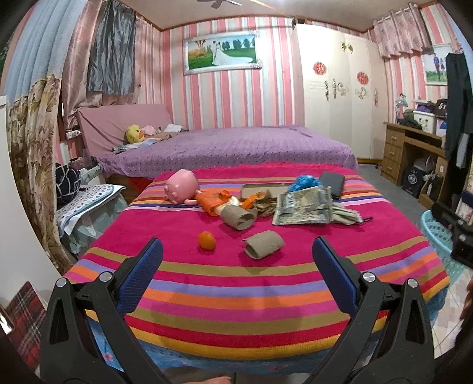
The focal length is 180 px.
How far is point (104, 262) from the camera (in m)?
0.242
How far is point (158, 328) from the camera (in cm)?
15.8
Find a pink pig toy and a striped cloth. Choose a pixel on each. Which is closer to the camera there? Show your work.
Pink pig toy: at (181, 187), depth ≈ 42.8 cm
Striped cloth: at (222, 303), depth ≈ 19.9 cm
Depths: 19.9 < 42.8
Closer to the camera: striped cloth
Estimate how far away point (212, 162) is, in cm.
118.5
